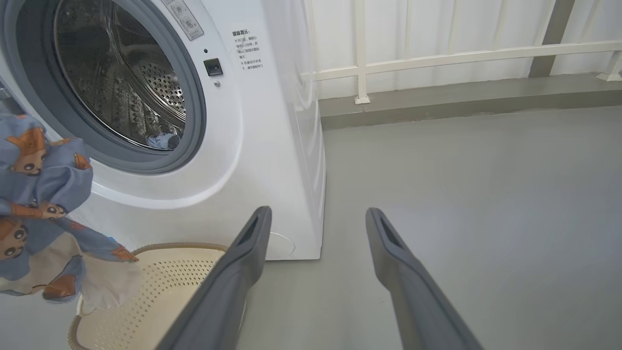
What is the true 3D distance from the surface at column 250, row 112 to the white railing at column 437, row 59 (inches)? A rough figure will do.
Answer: Roughly 40 inches.
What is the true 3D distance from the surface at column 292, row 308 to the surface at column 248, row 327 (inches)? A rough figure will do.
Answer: Roughly 4 inches.
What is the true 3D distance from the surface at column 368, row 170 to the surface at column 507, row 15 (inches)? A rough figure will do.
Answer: Roughly 35 inches.
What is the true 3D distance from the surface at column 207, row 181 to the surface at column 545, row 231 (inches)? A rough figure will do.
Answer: Roughly 30 inches.
